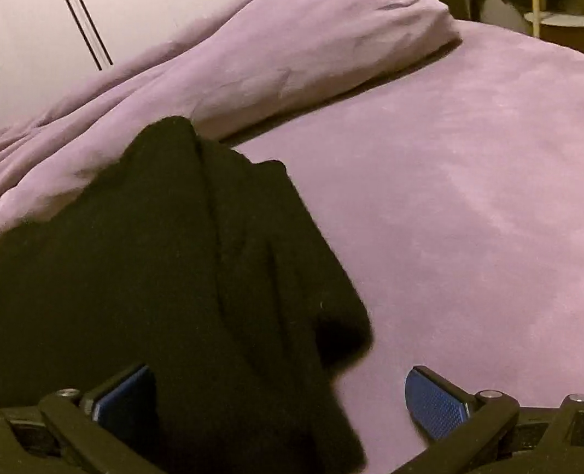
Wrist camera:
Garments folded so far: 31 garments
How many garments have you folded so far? I have folded 31 garments so far.
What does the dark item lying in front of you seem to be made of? Soft fabric
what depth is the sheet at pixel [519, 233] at 0.191 m.
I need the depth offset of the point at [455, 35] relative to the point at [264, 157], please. Looks like 0.109 m.
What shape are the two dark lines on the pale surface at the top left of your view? Thin, straight and parallel
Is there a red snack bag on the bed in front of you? No, there is no red snack bag on the bed.
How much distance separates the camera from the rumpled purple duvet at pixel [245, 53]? Maybe 0.447 m.
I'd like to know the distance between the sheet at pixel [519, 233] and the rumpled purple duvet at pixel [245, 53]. 0.377 m or so.
